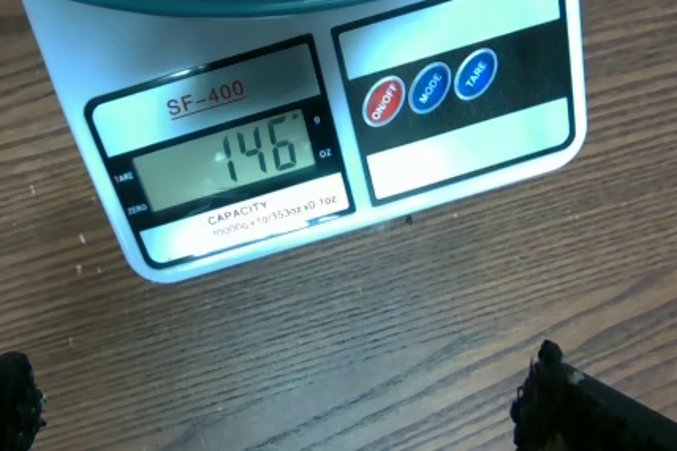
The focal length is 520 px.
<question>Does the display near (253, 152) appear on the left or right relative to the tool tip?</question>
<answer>left</answer>
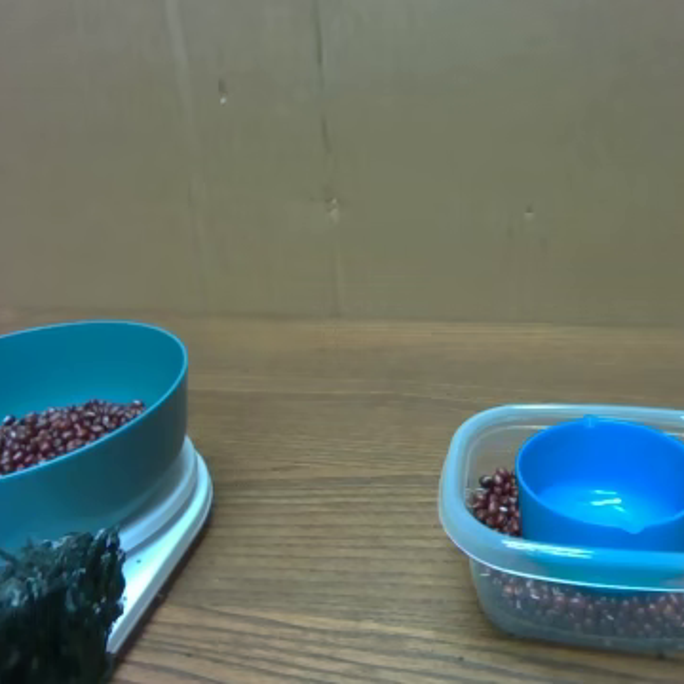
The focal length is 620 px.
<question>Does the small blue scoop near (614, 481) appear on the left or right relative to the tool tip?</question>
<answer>right</answer>
